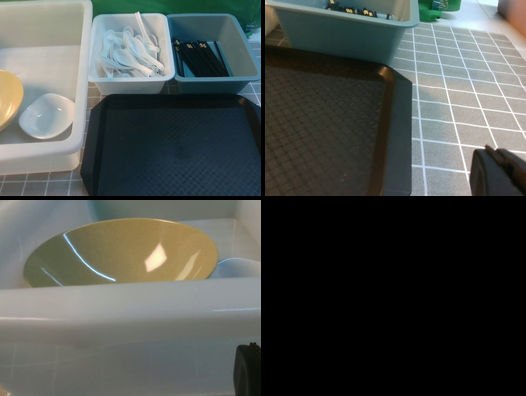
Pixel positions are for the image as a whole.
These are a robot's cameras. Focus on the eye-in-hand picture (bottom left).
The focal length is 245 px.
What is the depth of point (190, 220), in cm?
60.0
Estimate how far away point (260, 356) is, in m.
0.101
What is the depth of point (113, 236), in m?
0.386
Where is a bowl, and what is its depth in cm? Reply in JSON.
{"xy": [120, 251], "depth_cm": 38.4}
